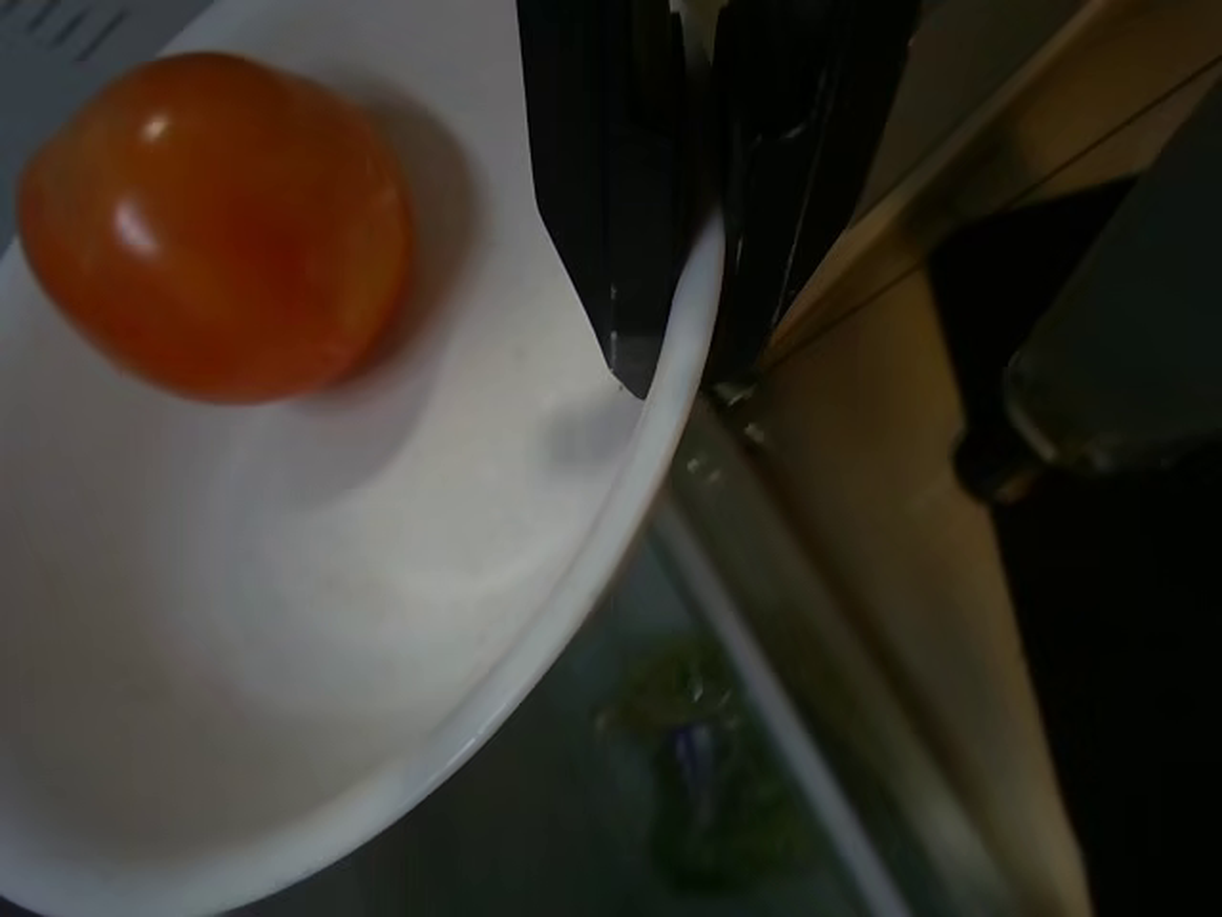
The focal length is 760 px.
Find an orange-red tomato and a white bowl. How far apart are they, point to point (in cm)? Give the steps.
Orange-red tomato: at (212, 224), depth ~ 11.3 cm
White bowl: at (384, 631), depth ~ 13.6 cm
Gap in the image plane ~ 6.9 cm
Depth gap = 13.6 - 11.3 = 2.3 cm
Total distance = sqrt(gap in the image plane**2 + depth gap**2) = sqrt(6.9**2 + 2.3**2) = 7.3 cm
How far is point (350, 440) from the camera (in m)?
0.15
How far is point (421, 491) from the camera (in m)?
0.14
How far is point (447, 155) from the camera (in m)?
0.15
